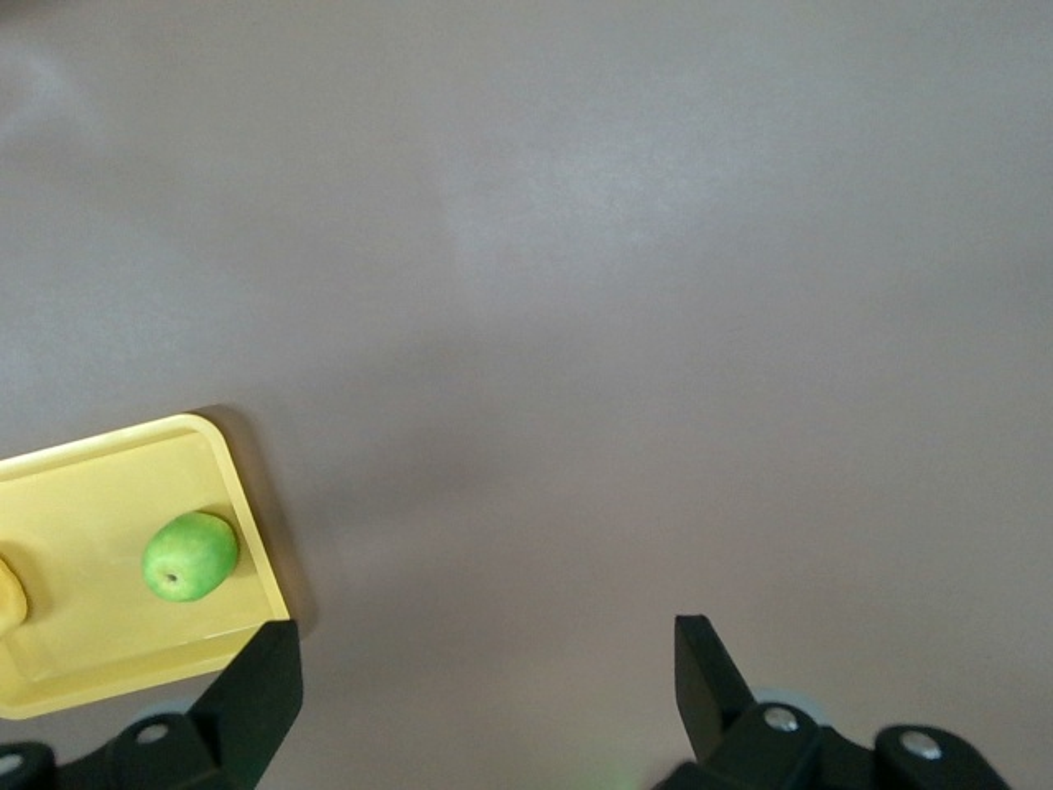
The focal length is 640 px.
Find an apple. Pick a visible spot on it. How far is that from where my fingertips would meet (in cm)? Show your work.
Where the fingertips would meet: pixel (488, 629), depth ≈ 16.4 cm
Apple: pixel (190, 557), depth ≈ 58.0 cm
Forward = object depth - fingertip depth = 58.0 - 16.4 = 41.6 cm
Right of the fingertips ≈ -30.1 cm
Down from the fingertips ≈ 8.7 cm
Straight-line distance = √(forward² + right² + down²) = √(41.6² + (-30.1)² + 8.7²) = 52.1 cm
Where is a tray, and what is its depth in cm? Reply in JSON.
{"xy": [99, 494], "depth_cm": 63.6}
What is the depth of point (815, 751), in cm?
9.7
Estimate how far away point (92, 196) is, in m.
0.579
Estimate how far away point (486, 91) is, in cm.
56.8
